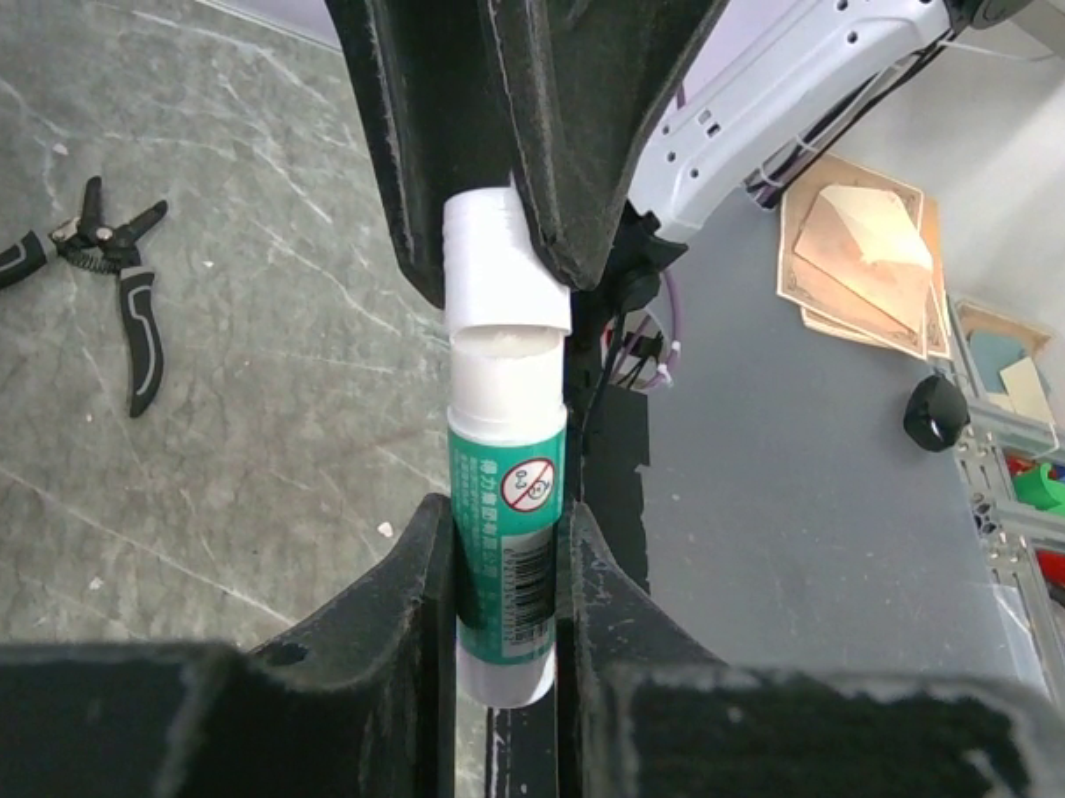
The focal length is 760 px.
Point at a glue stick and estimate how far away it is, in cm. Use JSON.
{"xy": [506, 311], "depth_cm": 10.8}
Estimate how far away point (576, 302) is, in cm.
55.3
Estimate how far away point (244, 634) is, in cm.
41.9
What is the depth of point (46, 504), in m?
0.40
